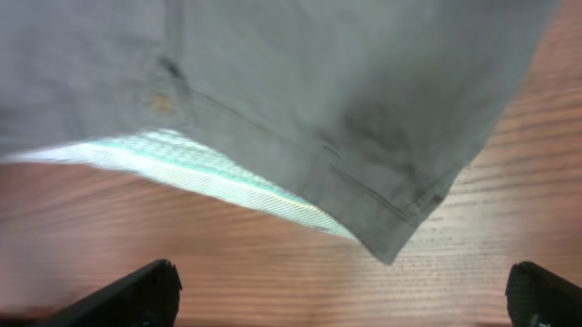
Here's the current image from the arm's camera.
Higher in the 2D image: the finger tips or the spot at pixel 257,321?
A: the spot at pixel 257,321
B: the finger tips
B

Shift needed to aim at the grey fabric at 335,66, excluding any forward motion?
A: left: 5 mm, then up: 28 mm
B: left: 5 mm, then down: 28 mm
A

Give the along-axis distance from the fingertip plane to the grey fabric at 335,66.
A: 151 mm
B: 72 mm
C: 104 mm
A

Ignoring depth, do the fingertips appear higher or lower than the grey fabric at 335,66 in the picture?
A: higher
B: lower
B

